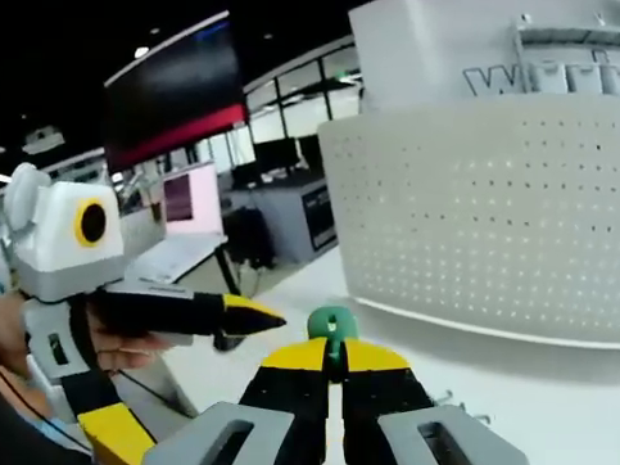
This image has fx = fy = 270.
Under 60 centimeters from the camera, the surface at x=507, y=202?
Yes
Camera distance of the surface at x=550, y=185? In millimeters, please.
The depth is 235 millimeters.
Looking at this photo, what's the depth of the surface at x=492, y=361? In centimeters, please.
About 31.2 centimeters from the camera.
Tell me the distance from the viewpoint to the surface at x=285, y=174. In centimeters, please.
I'd say 318.5 centimeters.
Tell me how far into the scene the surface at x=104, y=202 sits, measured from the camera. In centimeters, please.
Estimated at 12.8 centimeters.
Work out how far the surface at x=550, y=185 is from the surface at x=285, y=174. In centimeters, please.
Close to 307.6 centimeters.
